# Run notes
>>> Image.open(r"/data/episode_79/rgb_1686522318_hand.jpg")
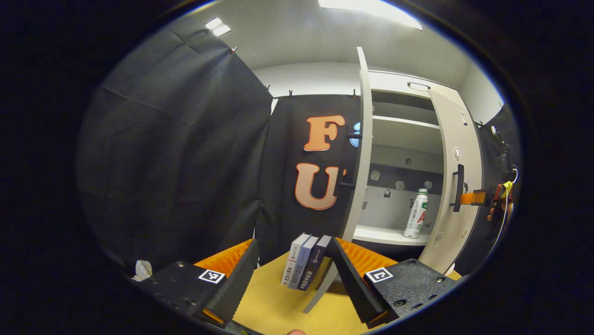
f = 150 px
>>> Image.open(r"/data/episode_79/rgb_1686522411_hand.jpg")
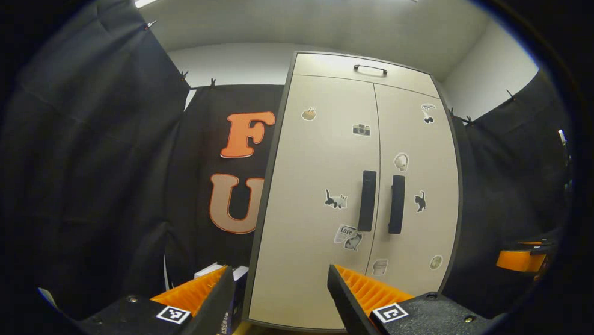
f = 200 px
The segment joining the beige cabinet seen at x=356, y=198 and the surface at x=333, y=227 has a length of 9.3 cm.
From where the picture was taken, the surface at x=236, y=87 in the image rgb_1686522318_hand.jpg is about 67.3 cm away.
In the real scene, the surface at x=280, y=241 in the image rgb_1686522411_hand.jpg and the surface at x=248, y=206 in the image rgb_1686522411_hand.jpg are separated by 55.8 cm, point to point.
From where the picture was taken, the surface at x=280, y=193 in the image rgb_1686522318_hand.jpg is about 105.0 cm away.
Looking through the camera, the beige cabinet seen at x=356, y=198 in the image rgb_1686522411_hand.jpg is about 43.3 cm away.
